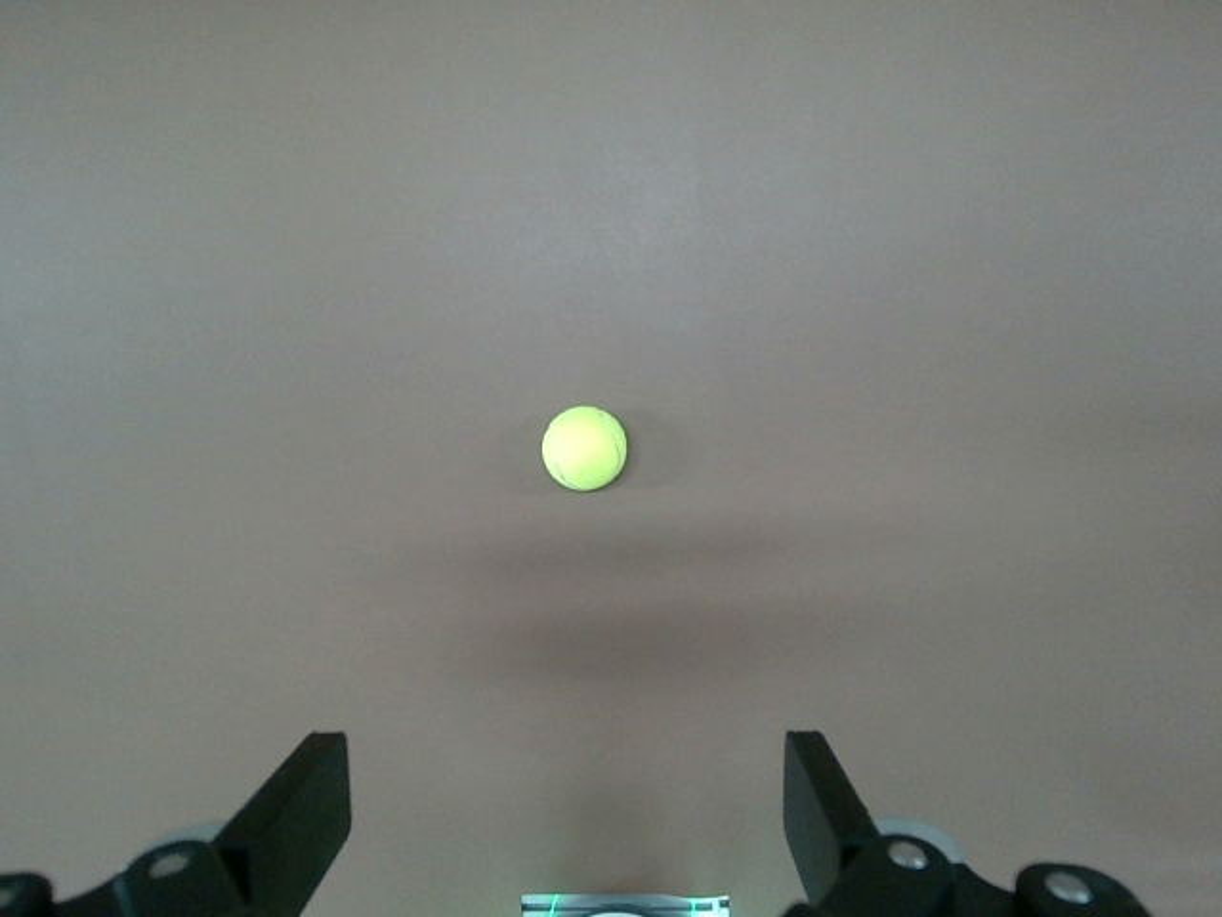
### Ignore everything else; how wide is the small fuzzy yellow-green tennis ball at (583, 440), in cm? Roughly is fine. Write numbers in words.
Six centimetres

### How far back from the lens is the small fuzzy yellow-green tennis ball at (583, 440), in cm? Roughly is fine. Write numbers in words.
Fifty-seven centimetres

